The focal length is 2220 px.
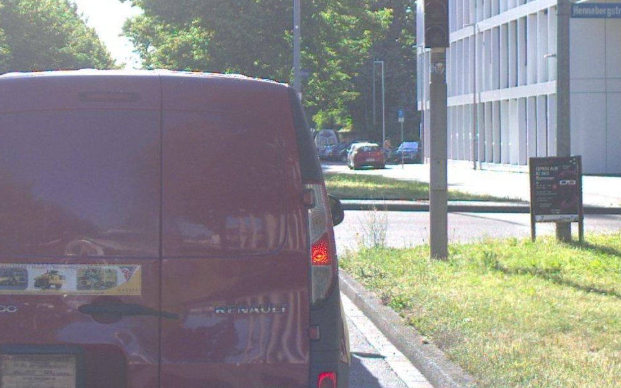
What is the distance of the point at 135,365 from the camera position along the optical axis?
8.19m

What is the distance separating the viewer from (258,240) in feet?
27.1

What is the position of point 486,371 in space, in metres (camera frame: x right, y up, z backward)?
(1.05, -1.05, -13.32)

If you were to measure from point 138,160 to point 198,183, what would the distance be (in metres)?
0.24

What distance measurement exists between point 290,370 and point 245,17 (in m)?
58.3

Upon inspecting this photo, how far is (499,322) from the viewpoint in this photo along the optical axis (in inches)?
644

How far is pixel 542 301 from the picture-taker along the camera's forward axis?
18419 millimetres

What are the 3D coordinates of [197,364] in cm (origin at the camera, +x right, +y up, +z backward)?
(-42, -63, -821)

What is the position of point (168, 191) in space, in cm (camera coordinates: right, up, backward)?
(-52, 1, -818)

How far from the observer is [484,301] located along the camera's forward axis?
1831 centimetres

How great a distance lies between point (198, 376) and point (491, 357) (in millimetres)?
5951

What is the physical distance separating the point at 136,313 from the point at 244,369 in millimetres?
455

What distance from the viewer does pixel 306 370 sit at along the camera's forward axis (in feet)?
27.1

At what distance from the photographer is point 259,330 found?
824 centimetres

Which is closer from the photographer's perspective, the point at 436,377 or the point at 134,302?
the point at 134,302

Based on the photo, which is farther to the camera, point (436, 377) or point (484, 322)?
point (484, 322)

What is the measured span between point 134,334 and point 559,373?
528 cm

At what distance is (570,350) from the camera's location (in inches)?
559

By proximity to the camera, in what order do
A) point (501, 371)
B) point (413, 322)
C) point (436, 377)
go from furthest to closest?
point (413, 322), point (436, 377), point (501, 371)

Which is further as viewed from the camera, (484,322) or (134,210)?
(484,322)

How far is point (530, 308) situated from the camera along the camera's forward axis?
17.6 m

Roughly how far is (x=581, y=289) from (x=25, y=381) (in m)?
12.3

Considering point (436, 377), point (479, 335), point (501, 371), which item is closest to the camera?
point (501, 371)
